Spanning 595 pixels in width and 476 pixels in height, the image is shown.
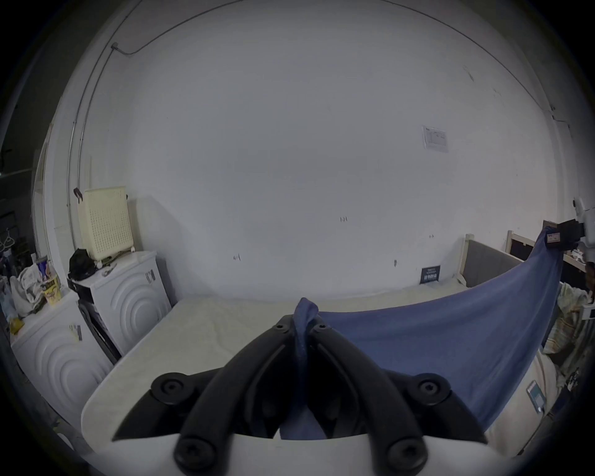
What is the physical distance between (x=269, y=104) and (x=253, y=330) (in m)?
1.20

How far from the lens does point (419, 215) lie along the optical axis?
903 mm

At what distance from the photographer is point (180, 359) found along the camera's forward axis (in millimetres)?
515

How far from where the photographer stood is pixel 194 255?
3.468ft

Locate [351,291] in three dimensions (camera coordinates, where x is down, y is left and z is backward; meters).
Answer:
(0.329, -0.330, -1.029)

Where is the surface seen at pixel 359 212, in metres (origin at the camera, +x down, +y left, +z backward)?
(-0.144, -0.339, -0.926)

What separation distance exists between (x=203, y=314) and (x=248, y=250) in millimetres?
458

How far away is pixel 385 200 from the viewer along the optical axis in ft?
2.95

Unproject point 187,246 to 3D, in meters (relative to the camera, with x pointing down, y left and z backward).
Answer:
(0.056, 0.747, -1.047)

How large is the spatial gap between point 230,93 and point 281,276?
1.19m

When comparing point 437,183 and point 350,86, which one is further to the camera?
point 437,183

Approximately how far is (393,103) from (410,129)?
185 millimetres

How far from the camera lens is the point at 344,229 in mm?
953

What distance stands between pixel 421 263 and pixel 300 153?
1.01m

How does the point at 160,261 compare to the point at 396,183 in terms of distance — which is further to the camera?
the point at 160,261

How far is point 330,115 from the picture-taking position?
808 millimetres

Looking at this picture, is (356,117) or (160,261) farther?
(160,261)

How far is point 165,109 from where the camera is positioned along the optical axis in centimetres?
81.5

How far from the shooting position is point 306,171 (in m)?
0.89

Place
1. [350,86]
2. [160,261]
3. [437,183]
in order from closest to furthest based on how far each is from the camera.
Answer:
[350,86]
[437,183]
[160,261]

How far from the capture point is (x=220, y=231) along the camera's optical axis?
1.00 meters

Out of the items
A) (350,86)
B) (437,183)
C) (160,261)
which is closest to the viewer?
(350,86)

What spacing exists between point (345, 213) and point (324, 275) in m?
0.38
